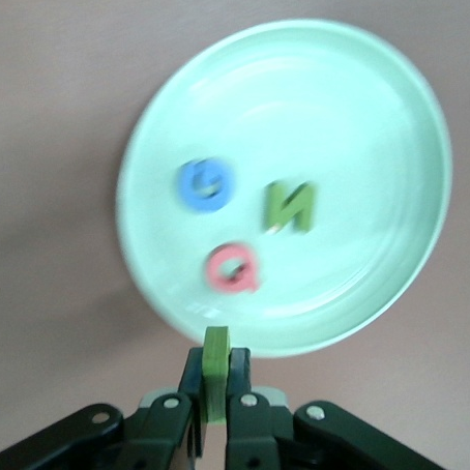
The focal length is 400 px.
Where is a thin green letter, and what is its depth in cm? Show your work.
Location: (214, 371)
Endpoints: (211, 422), (217, 326)
Span in the image = sqrt((217 - 211)**2 + (422 - 326)**2) = 96 px
Actual span ~ 3.4 cm
Distance = focal length * actual span / span in the image = 400 * 3.4 / 96 = 14.2 cm
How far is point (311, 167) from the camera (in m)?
0.249
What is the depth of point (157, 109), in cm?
20.1
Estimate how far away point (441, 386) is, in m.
0.338
